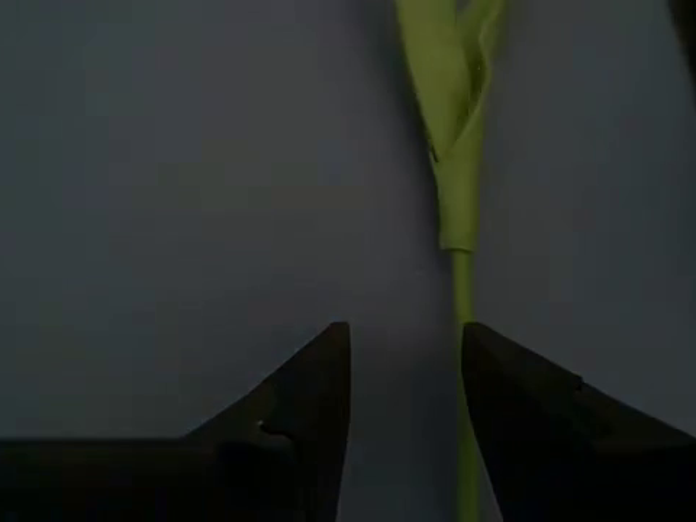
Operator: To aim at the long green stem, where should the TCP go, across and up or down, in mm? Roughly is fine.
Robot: 14 millimetres to the right; 12 millimetres up.
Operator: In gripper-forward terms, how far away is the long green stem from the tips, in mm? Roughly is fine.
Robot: 18 millimetres.
